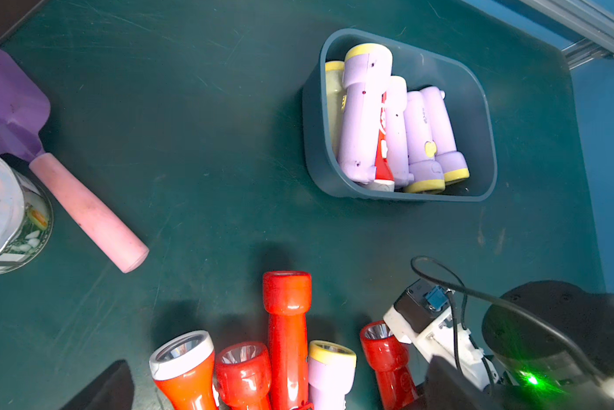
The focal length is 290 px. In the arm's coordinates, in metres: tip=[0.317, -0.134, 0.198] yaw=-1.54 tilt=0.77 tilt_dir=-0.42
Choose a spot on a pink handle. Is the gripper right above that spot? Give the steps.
Pink handle: at (106, 230)
Where the gripper would land: (196, 294)
Offset right in the image ≈ -0.073 m
Offset up in the image ≈ 0.049 m
Image right, in the arm's axes = (cos(yaw), sin(yaw)) = (cos(-1.54), sin(-1.54)) = (0.031, -1.000)
Image up, in the arm's axes = (-sin(yaw), cos(yaw)) = (1.000, 0.031)
Move = offset right * image right + offset up * image up = -0.073 * (0.031, -1.000) + 0.049 * (1.000, 0.031) = (0.047, 0.075) m
Target = tip + move = (0.317, -0.134) + (0.047, 0.075) = (0.364, -0.059) m
Distance to move = sqrt(0.047^2 + 0.075^2) = 0.089 m
Lined up (within 0.02 m)? 0.089 >= 0.02, so no
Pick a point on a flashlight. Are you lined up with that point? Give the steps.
Flashlight: at (182, 359)
Where the gripper would land: (196, 294)
Offset right in the image ≈ -0.014 m
Offset up in the image ≈ -0.037 m
Image right, in the arm's axes = (cos(yaw), sin(yaw)) = (cos(-1.54), sin(-1.54)) = (0.031, -1.000)
Image up, in the arm's axes = (-sin(yaw), cos(yaw)) = (1.000, 0.031)
Move = offset right * image right + offset up * image up = -0.014 * (0.031, -1.000) + (-0.037) * (1.000, 0.031) = (-0.037, 0.013) m
Target = tip + move = (0.317, -0.134) + (-0.037, 0.013) = (0.280, -0.121) m
Distance to move = sqrt((-0.037)^2 + 0.013^2) = 0.039 m
Lined up (within 0.02 m)? 0.039 >= 0.02, so no
